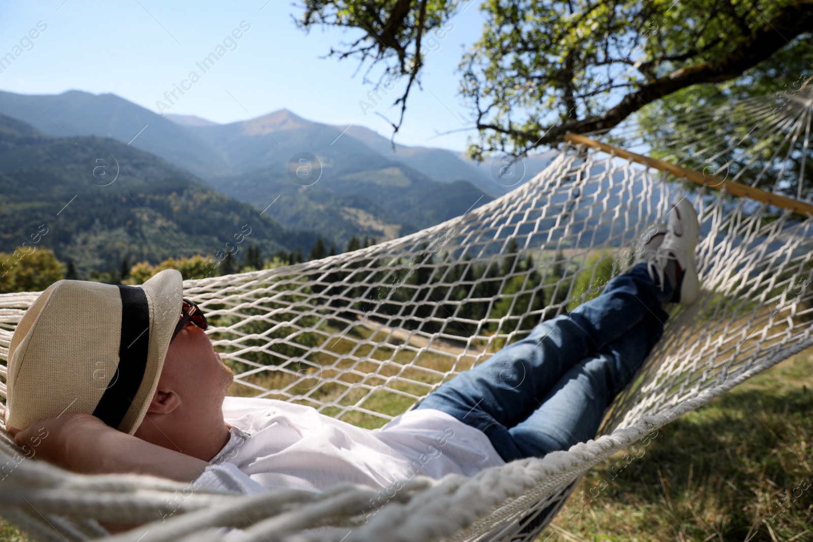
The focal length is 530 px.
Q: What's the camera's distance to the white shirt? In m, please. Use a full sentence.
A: From the lens, the white shirt is about 0.78 m away.
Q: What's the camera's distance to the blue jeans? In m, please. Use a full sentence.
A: From the lens, the blue jeans is about 1.19 m away.
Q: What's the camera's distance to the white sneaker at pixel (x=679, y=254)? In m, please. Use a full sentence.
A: From the lens, the white sneaker at pixel (x=679, y=254) is about 1.50 m away.
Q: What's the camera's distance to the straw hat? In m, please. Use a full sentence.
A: From the lens, the straw hat is about 0.68 m away.
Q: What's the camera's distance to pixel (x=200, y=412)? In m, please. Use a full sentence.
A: From the lens, pixel (x=200, y=412) is about 0.77 m away.
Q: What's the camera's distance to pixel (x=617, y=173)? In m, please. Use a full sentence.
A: From the lens, pixel (x=617, y=173) is about 1.79 m away.
